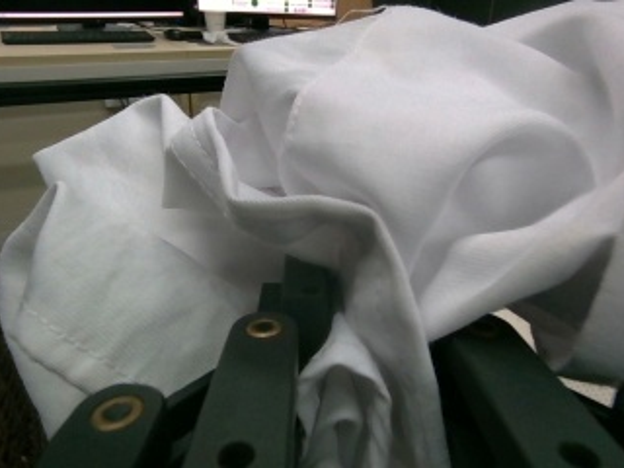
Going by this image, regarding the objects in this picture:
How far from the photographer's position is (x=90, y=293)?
103 millimetres

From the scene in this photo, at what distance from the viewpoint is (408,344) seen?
0.070 meters

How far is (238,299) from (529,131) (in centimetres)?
7.5

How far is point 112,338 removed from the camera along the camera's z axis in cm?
9.7

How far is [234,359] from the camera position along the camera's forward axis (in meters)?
0.066

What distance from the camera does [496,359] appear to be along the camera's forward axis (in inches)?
2.59

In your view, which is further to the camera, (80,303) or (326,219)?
(80,303)

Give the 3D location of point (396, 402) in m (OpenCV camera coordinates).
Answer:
(0.015, 0.029, 0.073)

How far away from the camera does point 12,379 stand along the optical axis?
0.275m

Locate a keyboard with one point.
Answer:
(75, 36)

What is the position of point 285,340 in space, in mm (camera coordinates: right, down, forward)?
(-4, 18, 70)

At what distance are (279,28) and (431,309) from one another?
6.863 ft

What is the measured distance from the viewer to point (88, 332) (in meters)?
0.098

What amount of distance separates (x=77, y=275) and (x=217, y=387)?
0.216ft

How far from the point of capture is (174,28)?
65.02 inches

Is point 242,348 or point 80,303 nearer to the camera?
point 242,348
